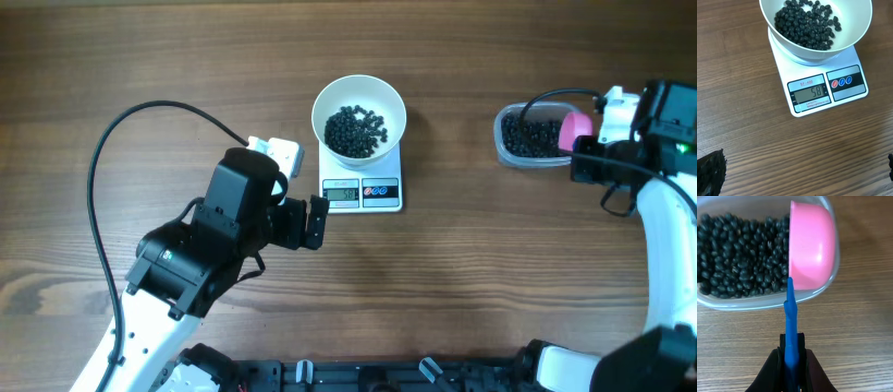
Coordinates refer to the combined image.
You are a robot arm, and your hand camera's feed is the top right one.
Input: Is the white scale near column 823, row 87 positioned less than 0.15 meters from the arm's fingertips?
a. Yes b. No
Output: b.
